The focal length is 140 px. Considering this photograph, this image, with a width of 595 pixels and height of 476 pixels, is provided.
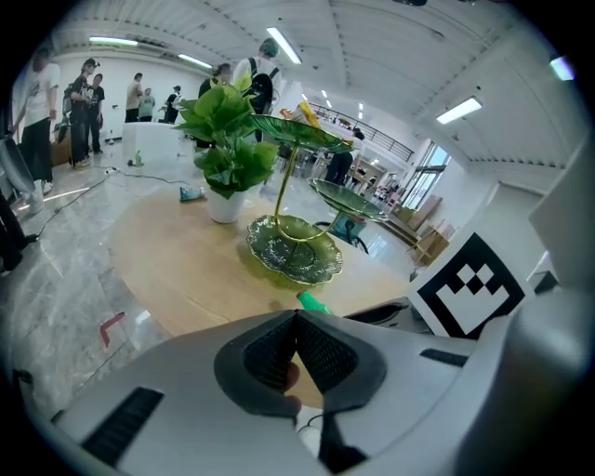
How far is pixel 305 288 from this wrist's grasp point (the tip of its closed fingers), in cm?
18.2

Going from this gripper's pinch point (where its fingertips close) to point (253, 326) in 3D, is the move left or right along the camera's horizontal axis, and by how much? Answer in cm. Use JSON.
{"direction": "left", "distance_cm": 3.3}

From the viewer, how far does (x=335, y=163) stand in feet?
8.083

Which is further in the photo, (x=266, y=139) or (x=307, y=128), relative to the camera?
(x=266, y=139)

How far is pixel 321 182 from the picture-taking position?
1.140 feet

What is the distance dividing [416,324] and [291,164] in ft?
0.859

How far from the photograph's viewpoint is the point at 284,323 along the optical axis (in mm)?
87

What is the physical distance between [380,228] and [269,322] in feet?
11.262

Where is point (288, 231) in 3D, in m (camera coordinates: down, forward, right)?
(-0.022, 0.407, -0.020)

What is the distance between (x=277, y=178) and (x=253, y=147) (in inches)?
106.00

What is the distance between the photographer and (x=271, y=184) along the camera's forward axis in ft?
7.453

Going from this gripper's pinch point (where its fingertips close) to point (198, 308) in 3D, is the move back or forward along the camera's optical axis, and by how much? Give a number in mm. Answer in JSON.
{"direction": "forward", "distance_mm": 64}

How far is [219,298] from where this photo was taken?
20.0cm

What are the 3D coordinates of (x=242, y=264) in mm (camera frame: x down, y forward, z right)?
(50, 272, -108)

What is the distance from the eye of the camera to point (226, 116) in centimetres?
18.7

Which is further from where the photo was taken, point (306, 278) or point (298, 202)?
point (298, 202)

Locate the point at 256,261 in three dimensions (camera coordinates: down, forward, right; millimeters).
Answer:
(47, 291, -84)

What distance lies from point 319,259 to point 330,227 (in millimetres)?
89

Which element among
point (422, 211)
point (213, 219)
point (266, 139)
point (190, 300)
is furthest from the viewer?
point (422, 211)

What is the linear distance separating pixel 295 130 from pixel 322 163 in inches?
144.96

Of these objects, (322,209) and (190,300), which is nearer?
(190,300)

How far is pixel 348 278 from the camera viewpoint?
0.364m

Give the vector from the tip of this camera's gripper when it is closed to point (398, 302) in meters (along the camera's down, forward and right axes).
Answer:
(0.024, 0.031, 0.118)

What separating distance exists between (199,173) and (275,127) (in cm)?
214.6

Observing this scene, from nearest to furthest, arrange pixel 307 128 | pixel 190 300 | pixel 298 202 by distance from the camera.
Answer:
1. pixel 307 128
2. pixel 190 300
3. pixel 298 202

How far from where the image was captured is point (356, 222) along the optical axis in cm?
133.3

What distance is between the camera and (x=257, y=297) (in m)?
0.228
